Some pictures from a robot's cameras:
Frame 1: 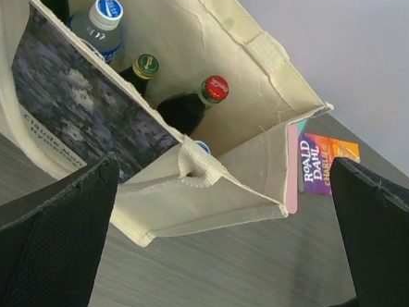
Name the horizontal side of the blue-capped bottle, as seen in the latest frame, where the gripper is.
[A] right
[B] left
[A]
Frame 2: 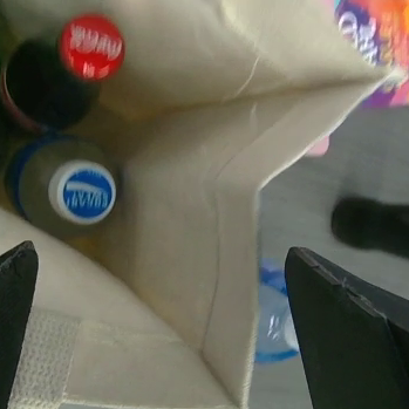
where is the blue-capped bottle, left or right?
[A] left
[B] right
[A]
